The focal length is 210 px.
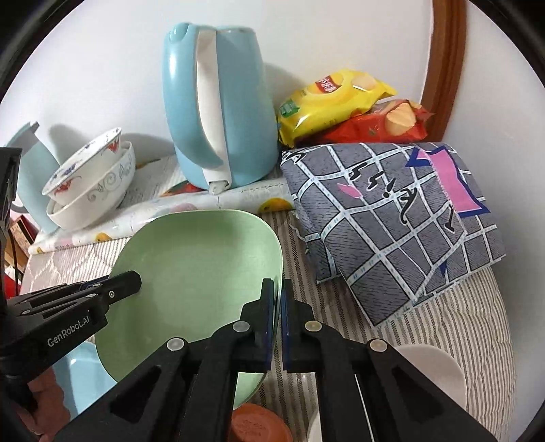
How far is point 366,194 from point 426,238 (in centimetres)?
8.1

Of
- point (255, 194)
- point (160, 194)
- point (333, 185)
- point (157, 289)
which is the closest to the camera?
point (157, 289)

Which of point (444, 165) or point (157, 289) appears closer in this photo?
point (157, 289)

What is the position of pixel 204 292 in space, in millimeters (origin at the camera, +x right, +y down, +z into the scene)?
(-58, 47, 155)

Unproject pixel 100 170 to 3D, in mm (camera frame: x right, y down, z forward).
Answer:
(-248, -87, 209)

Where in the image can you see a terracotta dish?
(259, 425)

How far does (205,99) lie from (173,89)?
0.050 metres

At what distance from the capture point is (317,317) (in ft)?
0.573

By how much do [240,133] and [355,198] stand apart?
139mm

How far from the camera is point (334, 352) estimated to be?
0.202ft

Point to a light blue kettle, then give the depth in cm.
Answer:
(218, 109), 17.7 cm

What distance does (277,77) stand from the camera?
11.06 inches

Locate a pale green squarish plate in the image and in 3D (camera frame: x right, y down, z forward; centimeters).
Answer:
(201,265), at (-6.3, 2.8, 16.5)

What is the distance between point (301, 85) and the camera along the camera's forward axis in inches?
11.67

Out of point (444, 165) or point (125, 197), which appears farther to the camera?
point (125, 197)

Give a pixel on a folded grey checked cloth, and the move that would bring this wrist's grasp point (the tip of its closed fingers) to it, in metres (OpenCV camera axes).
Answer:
(392, 231), offset (0.104, -0.037, 0.042)

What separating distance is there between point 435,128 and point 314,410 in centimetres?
54.7

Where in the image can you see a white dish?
(433,374)

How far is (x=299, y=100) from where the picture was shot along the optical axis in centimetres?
26.0

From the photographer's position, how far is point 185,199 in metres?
0.232

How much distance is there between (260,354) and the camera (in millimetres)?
66

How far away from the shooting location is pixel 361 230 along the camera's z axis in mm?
149

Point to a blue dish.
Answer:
(82, 377)
